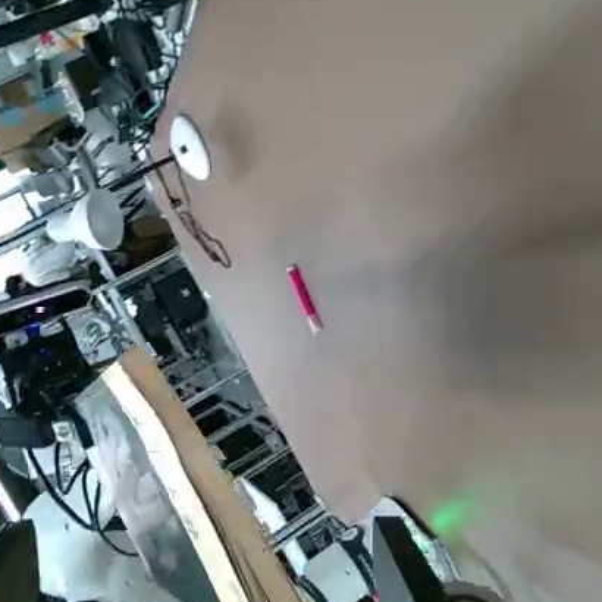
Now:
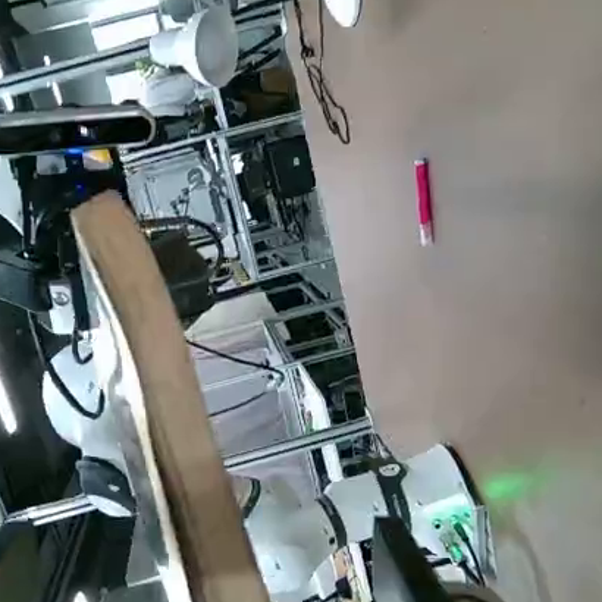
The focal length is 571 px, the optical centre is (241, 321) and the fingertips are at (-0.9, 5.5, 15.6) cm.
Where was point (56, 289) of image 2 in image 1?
[58, 425]
